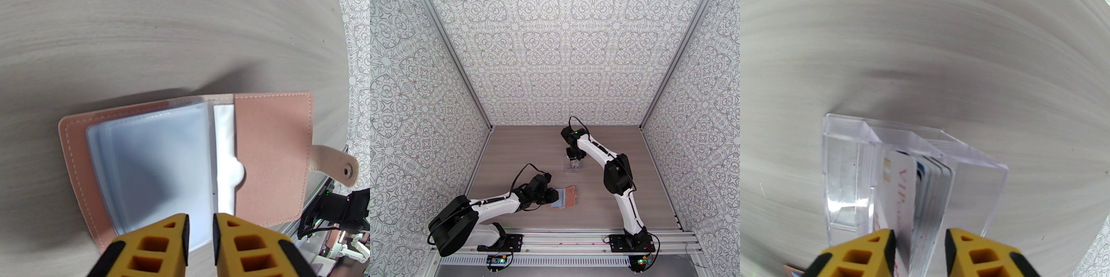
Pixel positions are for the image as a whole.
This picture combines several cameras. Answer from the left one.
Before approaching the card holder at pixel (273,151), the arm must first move 5cm right and 1cm up.
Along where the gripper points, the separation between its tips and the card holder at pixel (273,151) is 5cm.
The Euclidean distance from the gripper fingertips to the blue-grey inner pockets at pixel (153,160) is 4cm.
